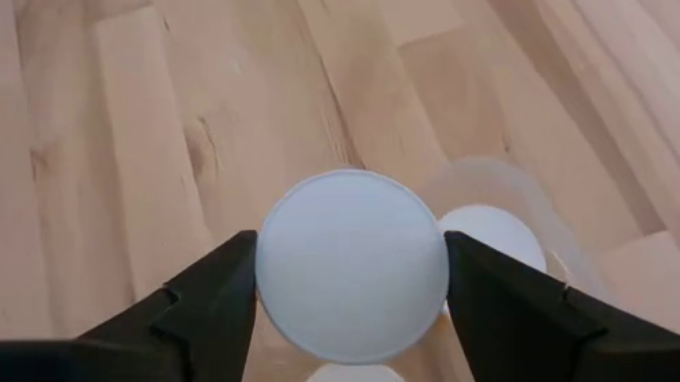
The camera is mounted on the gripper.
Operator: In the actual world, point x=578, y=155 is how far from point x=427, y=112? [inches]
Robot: They're about 3.4 inches apart.
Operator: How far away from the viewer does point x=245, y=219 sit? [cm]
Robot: It's about 23.8 centimeters away.
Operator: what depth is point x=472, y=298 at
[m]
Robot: It's about 0.092 meters away.
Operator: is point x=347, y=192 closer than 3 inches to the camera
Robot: no
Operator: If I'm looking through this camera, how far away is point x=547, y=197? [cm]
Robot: Around 24.4 centimeters.
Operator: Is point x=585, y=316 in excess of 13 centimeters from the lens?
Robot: no
